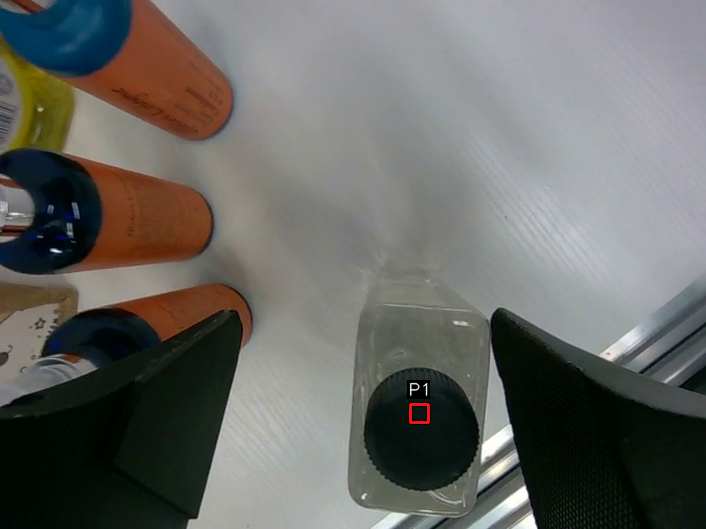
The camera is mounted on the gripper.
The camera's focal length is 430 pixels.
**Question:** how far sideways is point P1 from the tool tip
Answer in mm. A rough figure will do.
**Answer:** 16 mm right, roughly.

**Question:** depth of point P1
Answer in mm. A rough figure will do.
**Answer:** Close to 117 mm.

